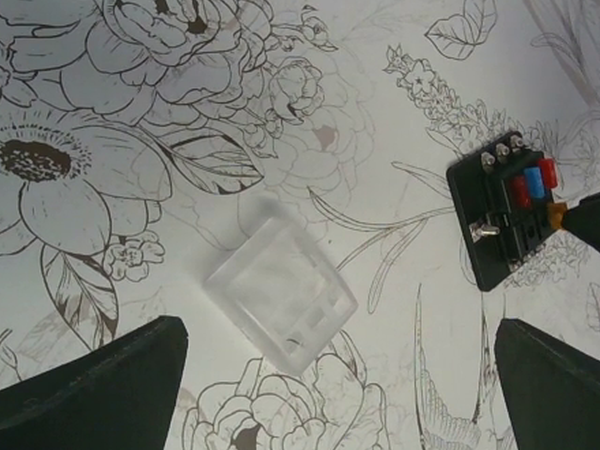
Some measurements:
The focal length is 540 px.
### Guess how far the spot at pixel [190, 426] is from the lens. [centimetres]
24.0 centimetres.

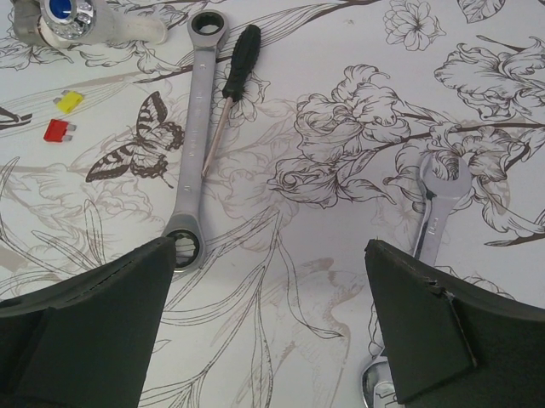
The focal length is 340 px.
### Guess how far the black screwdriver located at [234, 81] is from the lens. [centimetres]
26.4 centimetres.

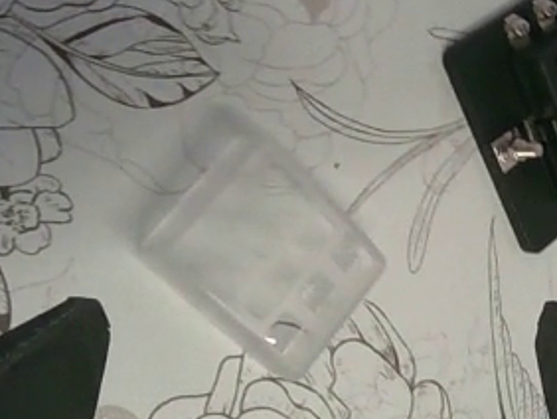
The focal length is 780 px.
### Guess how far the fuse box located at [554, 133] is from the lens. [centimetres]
27.1 centimetres.

